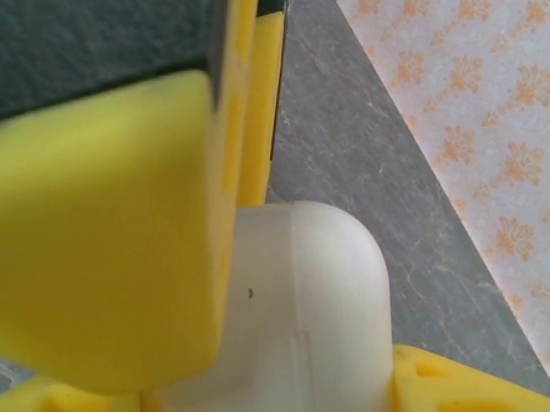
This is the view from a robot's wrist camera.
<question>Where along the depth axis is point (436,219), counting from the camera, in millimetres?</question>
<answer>About 615 mm from the camera.</answer>
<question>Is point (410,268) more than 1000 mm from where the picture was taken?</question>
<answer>No</answer>
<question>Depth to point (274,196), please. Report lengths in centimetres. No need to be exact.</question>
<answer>50 cm.</answer>
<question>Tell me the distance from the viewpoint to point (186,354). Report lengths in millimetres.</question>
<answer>64 mm or so.</answer>
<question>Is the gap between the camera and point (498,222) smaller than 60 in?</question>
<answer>Yes</answer>
